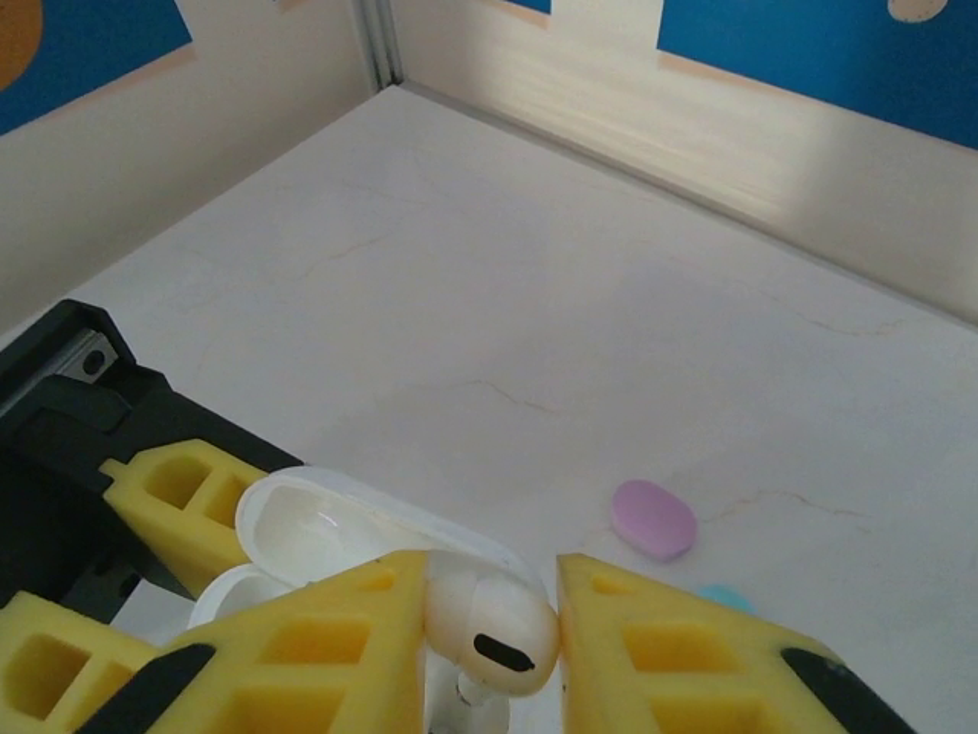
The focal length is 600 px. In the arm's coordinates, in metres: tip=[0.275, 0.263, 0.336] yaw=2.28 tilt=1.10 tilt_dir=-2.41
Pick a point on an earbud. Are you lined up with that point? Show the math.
Earbud: at (486, 623)
Where the gripper would land if lowered straight down: (494, 582)
Error right in the picture ~ -0.001 m
Error up in the picture ~ -0.007 m
Picture right, in the arm's axes = (cos(yaw), sin(yaw)) = (cos(2.28), sin(2.28)) = (-0.651, 0.759)
Picture up, in the arm's axes = (-sin(yaw), cos(yaw)) = (-0.759, -0.651)
Move = error right * picture right + error up * picture up = -0.001 * (-0.651, 0.759) + (-0.007) * (-0.759, -0.651) = (0.006, 0.004) m
Target = tip + move = (0.275, 0.263) + (0.006, 0.004) = (0.281, 0.267) m
Distance to move = sqrt(0.006**2 + 0.004**2) = 0.007 m
Lined up (within 0.02 m)? 0.007 < 0.02, so yes
